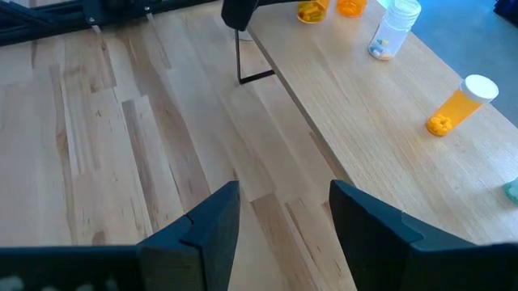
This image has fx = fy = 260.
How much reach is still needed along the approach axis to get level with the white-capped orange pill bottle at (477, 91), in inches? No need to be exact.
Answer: That'd be 5 inches.
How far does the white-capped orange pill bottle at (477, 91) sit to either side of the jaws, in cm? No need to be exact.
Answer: I'd say 16 centimetres right.
